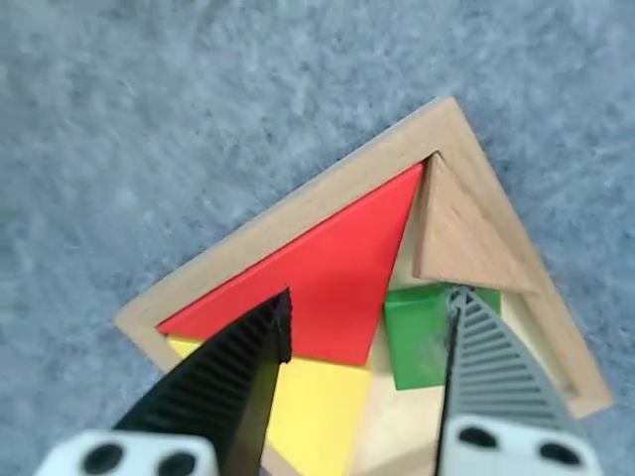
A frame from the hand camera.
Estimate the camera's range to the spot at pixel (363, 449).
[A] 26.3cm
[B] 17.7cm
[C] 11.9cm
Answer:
[B]
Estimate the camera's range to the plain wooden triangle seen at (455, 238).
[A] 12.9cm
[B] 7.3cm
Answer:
[A]
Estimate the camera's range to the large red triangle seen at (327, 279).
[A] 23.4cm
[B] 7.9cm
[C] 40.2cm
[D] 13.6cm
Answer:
[D]
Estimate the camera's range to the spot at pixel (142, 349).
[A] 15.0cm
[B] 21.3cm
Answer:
[A]
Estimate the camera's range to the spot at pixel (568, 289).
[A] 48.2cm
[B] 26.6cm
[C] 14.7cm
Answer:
[C]
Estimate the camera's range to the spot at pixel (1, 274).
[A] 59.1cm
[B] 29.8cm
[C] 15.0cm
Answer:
[C]
